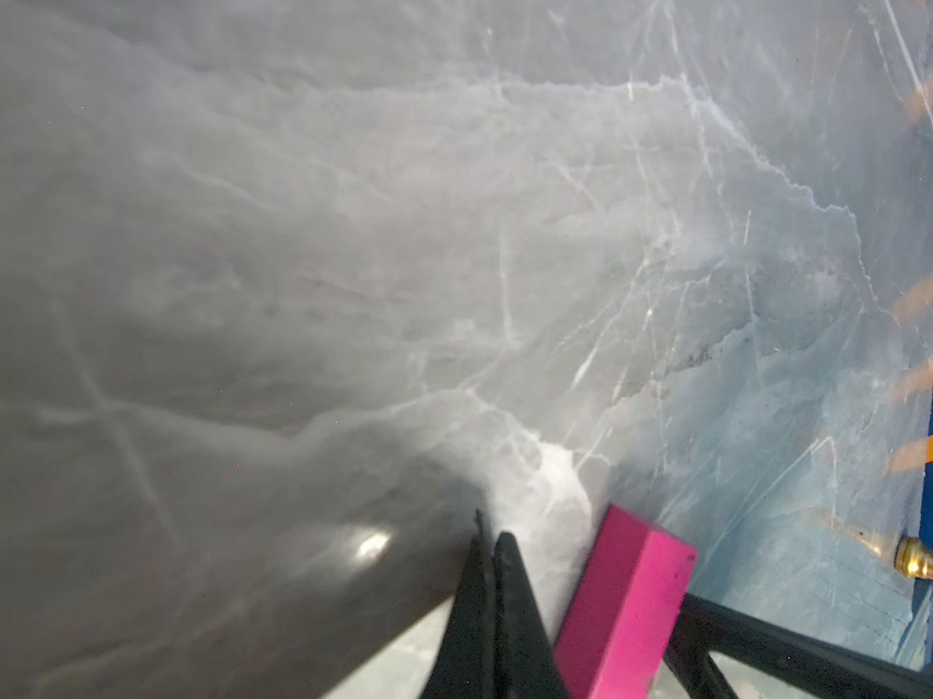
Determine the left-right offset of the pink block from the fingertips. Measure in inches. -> Right 1.3 in
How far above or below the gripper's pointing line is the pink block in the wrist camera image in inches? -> Down 1.1 in
